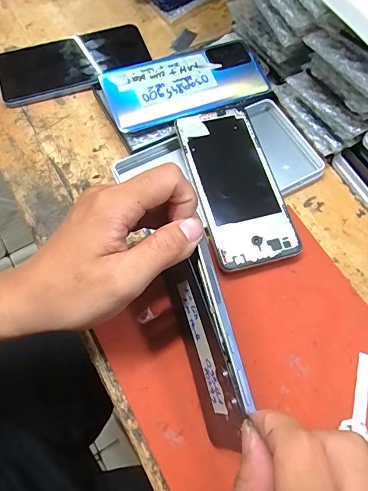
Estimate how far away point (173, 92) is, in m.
0.36
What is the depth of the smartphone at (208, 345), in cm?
24.9
